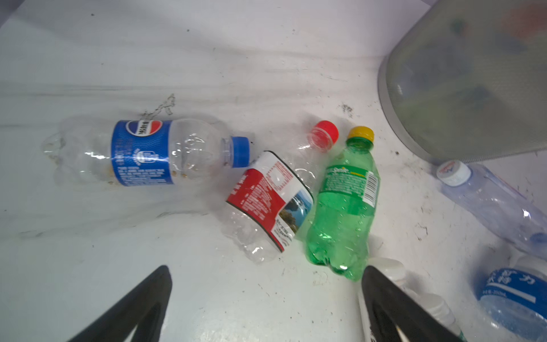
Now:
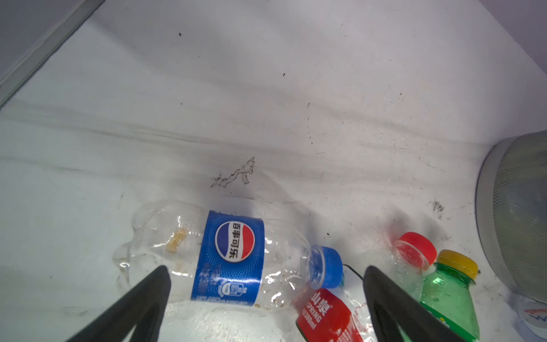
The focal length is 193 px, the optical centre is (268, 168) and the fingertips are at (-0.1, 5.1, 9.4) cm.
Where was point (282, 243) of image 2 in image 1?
[190, 130]
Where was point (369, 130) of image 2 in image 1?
[272, 60]
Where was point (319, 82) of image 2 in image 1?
[219, 31]
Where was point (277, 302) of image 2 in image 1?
[190, 167]
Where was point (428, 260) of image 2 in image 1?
[332, 137]
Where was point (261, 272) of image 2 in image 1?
[168, 142]
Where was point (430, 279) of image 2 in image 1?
[341, 153]
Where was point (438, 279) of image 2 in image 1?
[345, 150]
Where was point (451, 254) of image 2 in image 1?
[353, 131]
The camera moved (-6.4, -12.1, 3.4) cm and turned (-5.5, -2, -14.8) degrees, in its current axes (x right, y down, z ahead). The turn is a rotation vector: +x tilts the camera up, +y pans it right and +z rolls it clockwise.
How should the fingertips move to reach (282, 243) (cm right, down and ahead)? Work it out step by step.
Same point in image 1: (190, 130)
Lens distortion: small
Without the rotation = (190, 130) rotated by (5.5, 2, 14.8) degrees = (210, 93)
Parallax in y = 93 - 243 = -150 px
Pixels from centre = 93 - 168 = -75 px
Depth = (focal length * move down - pixels from centre * move ahead) / parallax = (193 * (-12.1) - (-75) * 3.4) / (-150) = (-2335.3 - (-255)) / (-150) = -2080.3 / (-150) = 13.9 cm
Right of the camera ~ 1.0 cm
Down from the camera ~ 5.1 cm
From the fingertips = (right, down, depth) - fingertips = (1.0, 5.1, 13.9) - (-0.1, 5.1, 9.4) = (1.1, 0.0, 4.5) cm
Between the fingers? no
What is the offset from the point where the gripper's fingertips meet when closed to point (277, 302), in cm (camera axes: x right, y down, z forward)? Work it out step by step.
Same point in image 1: (190, 167)
Lens distortion: small
Without the rotation = (190, 167) rotated by (5.5, 2, 14.8) degrees = (202, 130)
Parallax in y = 130 - 302 = -172 px
Pixels from centre = 130 - 168 = -38 px
Depth = (focal length * move down - pixels from centre * move ahead) / parallax = (193 * (-12.1) - (-38) * 3.4) / (-172) = (-2335.3 - (-129.2)) / (-172) = -2206.1 / (-172) = 12.8 cm
Right of the camera ~ 0.6 cm
Down from the camera ~ 8.4 cm
From the fingertips = (right, down, depth) - fingertips = (0.6, 8.4, 12.8) - (-0.1, 5.1, 9.4) = (0.7, 3.3, 3.4) cm
Between the fingers? no
